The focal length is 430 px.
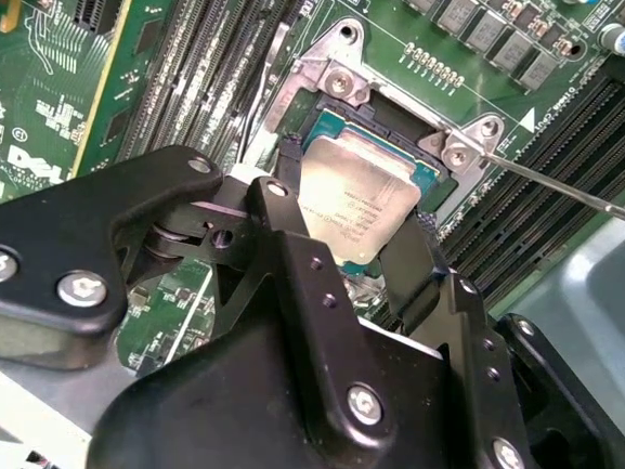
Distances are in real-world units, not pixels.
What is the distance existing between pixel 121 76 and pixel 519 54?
113mm

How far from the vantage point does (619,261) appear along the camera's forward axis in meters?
0.155

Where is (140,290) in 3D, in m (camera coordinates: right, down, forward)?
(-0.076, 0.025, 0.190)

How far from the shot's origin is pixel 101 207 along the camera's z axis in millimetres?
77

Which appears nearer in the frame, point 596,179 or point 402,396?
point 402,396

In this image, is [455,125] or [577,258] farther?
[577,258]

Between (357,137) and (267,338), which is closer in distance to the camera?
(267,338)

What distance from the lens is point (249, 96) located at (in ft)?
0.455

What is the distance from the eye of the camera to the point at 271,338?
7.3 centimetres

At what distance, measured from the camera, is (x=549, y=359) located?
105mm

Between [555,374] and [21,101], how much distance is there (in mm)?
180

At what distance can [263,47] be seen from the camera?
0.427 ft

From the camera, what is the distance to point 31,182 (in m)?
0.162

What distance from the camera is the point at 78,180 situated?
0.080 m

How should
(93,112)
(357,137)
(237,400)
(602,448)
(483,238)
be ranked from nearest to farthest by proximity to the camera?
1. (237,400)
2. (602,448)
3. (93,112)
4. (357,137)
5. (483,238)

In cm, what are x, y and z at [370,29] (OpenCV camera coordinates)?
(1.7, -6.1, 12.7)

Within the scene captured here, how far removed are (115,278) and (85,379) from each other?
0.015 metres

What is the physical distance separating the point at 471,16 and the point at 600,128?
57 millimetres

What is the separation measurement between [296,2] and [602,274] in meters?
0.144

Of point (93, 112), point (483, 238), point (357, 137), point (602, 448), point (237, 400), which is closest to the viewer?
point (237, 400)

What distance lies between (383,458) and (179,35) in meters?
0.124

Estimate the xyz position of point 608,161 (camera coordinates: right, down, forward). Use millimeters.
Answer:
(101, -25, 143)

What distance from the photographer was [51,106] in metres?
0.146
